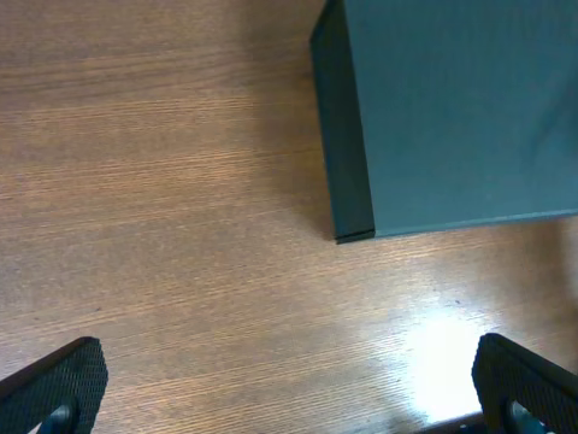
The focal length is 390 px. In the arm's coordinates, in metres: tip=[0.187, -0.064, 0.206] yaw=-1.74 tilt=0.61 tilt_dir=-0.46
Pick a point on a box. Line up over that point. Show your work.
Box: pixel (461, 110)
Going straight down, the gripper lands at: (234, 293)
Error right in the image ≈ 0.149 m
Error up in the image ≈ 0.133 m
Image right, in the arm's axes = (cos(yaw), sin(yaw)) = (cos(-1.74), sin(-1.74)) = (-0.168, -0.986)
Image up, in the arm's axes = (-sin(yaw), cos(yaw)) = (0.986, -0.168)
Move = error right * image right + error up * image up = 0.149 * (-0.168, -0.986) + 0.133 * (0.986, -0.168) = (0.106, -0.169) m
Goal = tip + move = (0.187, -0.064) + (0.106, -0.169) = (0.293, -0.233) m
Length of the move = sqrt(0.106^2 + (-0.169)^2) = 0.199 m
Lined up to begin with (within 0.02 m)? 0.199 >= 0.02, so no
